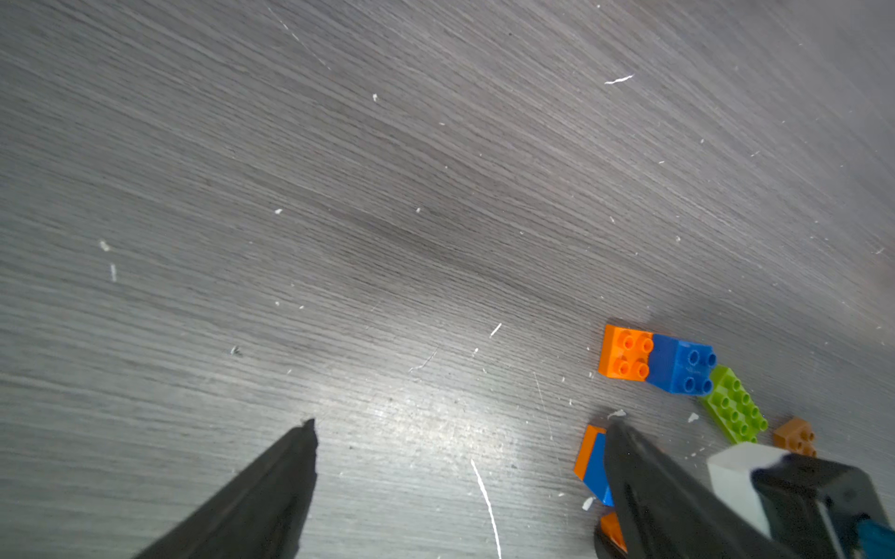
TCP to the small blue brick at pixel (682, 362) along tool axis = 3.5 inches
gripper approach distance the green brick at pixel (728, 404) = 4.1 inches
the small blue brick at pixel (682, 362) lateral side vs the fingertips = Right
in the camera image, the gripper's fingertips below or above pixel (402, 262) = Below
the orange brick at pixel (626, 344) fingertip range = 6.3 inches
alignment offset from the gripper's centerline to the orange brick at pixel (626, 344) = 4.5 inches right; 1.8 inches down
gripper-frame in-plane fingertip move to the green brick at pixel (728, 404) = 8.2 inches right; 4.0 inches down
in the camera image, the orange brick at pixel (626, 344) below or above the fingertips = Above
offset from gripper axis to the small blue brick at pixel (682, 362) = 5.6 inches right; 1.9 inches down
